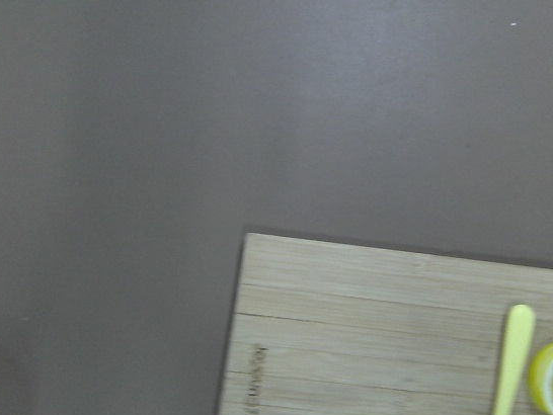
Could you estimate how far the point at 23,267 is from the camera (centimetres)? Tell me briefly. It's roughly 38.1 centimetres from the lens.
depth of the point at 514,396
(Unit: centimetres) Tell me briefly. I'd estimate 36.9 centimetres.
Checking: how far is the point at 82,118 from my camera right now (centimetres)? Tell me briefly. Close to 39.5 centimetres.
